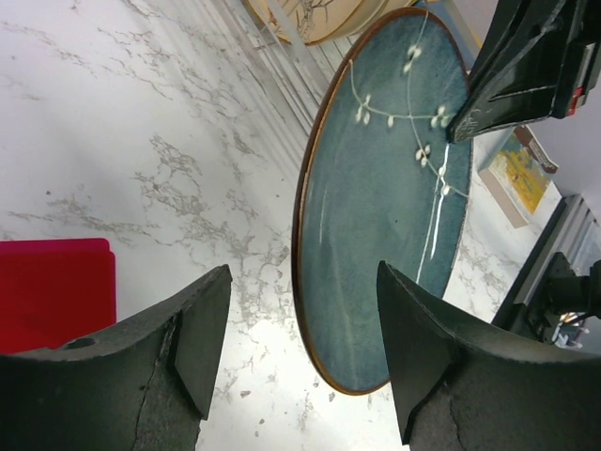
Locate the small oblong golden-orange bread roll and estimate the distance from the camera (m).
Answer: No small oblong golden-orange bread roll in view
